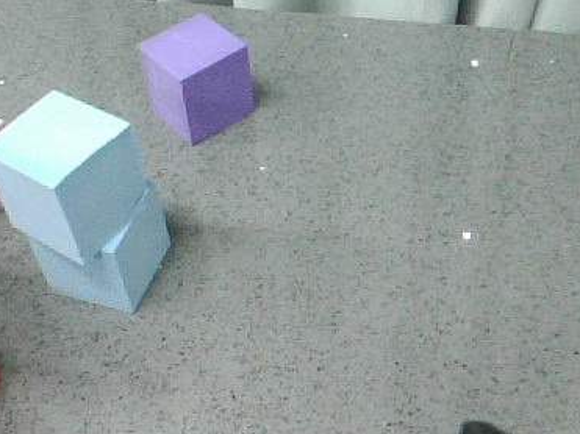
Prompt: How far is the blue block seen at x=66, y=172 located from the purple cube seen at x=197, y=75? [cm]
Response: 18.4 cm or so.

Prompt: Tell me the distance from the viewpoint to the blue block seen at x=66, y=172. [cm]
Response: The depth is 39.1 cm.

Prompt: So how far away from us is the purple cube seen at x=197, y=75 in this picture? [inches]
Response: 21.2 in.

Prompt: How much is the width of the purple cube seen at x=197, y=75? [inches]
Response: Maybe 3.3 in.

